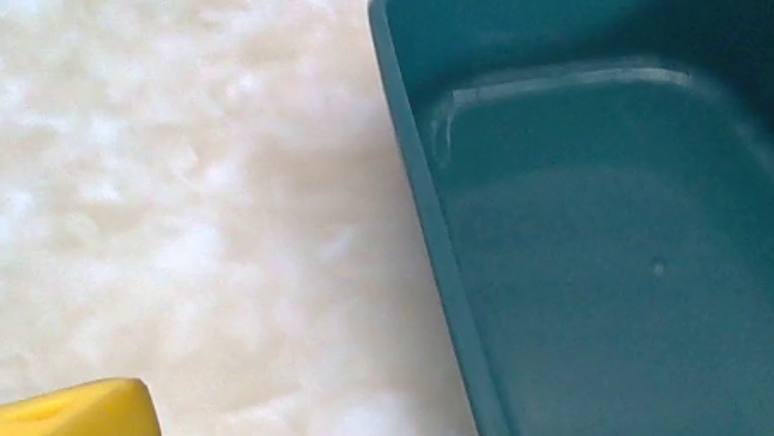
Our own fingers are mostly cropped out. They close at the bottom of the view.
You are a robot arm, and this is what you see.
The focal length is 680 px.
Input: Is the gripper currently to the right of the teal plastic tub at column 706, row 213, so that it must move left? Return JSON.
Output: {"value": false}
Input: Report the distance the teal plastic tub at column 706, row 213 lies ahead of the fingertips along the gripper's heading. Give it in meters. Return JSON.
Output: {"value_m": 0.146}
